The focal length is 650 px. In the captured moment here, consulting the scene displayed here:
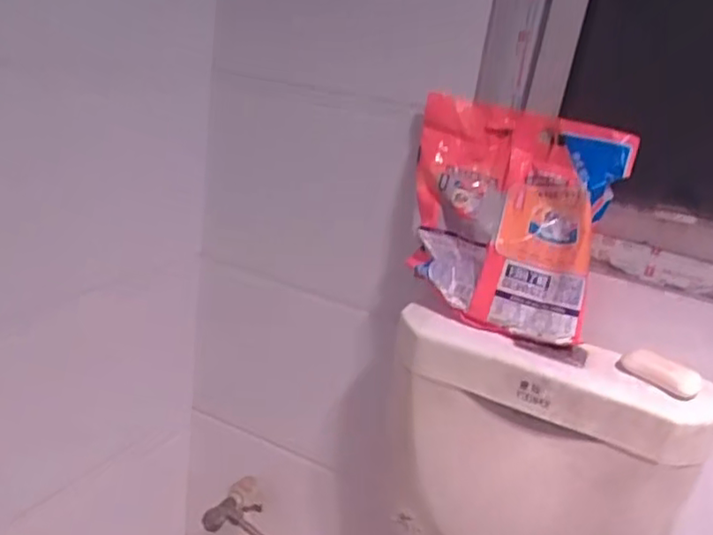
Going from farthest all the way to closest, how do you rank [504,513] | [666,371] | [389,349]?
[389,349]
[504,513]
[666,371]

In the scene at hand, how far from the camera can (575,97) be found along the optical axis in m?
0.820

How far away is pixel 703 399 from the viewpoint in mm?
704

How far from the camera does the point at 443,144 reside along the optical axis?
2.782ft

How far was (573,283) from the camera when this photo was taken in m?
0.765

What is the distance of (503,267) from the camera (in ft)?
2.582

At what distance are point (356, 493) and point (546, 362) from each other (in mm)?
460

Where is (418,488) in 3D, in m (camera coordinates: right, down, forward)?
(0.085, 0.303, 0.886)

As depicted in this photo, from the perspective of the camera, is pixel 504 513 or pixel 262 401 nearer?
pixel 504 513

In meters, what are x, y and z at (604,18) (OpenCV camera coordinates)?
(0.305, -0.305, 0.793)

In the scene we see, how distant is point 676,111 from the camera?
0.789 meters

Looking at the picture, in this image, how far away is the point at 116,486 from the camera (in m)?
1.139

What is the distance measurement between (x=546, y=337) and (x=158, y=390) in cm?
70.7

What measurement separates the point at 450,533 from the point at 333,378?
0.989 ft

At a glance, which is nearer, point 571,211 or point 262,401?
point 571,211

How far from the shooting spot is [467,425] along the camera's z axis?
31.53 inches

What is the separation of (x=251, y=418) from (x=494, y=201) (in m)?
0.634

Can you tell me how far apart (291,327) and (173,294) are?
0.211 m

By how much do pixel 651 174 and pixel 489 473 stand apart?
1.369ft

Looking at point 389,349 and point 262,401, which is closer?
point 389,349

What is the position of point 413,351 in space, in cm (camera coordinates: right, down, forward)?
(7.1, 10.5, 80.3)

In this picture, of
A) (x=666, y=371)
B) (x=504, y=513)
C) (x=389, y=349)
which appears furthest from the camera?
(x=389, y=349)

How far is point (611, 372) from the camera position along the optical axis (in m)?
0.758
